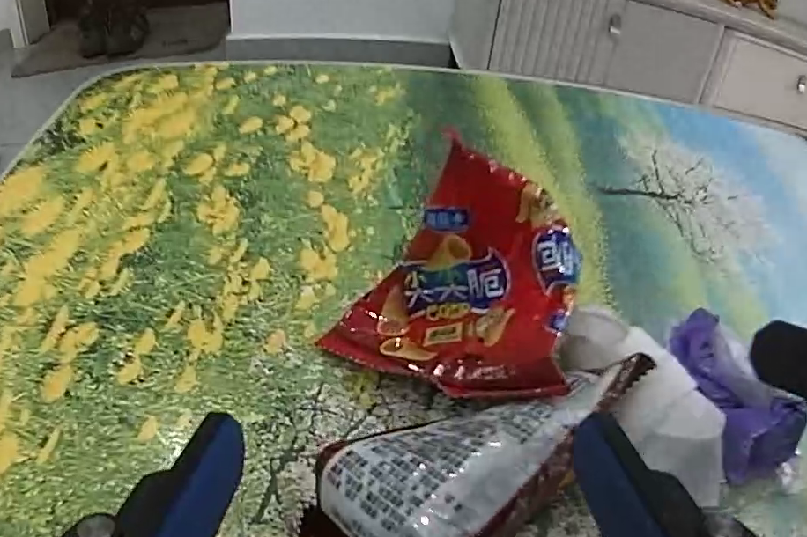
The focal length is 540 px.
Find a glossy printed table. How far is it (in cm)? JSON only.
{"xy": [84, 245], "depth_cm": 20.7}
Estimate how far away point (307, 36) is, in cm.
136.7
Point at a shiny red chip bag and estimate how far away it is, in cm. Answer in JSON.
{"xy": [462, 297], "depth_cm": 16.9}
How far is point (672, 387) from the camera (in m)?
0.15
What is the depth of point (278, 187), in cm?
24.6
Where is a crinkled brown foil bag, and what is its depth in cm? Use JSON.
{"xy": [436, 518], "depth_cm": 10.7}
